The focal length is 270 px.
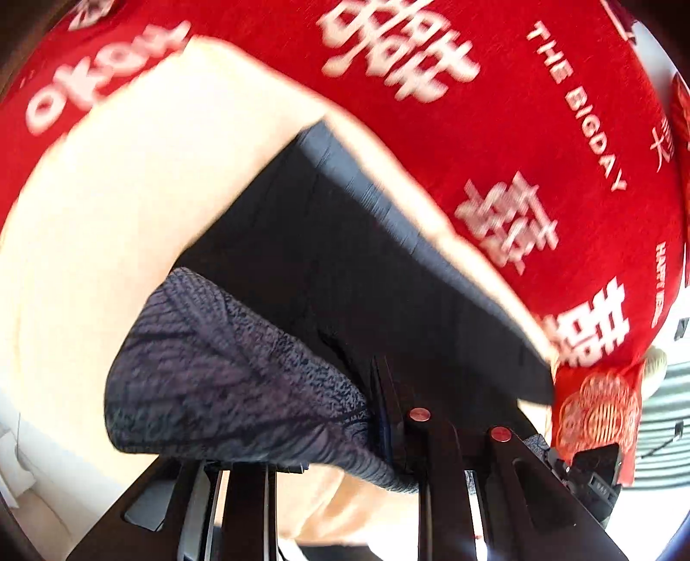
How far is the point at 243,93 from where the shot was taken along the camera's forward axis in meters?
0.24

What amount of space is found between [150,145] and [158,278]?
13.4 cm

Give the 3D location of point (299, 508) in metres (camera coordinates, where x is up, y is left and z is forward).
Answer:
(-0.213, 0.047, 0.196)

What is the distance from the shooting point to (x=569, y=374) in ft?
1.88

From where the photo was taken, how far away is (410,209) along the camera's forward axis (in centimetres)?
36.9

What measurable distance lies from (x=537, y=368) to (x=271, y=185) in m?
0.68

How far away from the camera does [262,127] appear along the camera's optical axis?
250 millimetres

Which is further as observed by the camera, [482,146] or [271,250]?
[482,146]

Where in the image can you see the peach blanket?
(108, 194)

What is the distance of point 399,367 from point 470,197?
29.3 cm

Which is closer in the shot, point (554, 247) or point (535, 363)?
point (554, 247)

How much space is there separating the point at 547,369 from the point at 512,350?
0.956 ft

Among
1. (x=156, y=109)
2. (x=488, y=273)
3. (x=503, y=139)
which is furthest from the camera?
(x=488, y=273)

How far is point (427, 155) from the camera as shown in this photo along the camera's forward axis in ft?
1.12

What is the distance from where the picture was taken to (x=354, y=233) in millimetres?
275

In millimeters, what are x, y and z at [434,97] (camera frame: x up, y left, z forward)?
(259, -116, 266)

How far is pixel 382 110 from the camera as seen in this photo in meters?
0.30

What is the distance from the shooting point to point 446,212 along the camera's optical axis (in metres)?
0.41
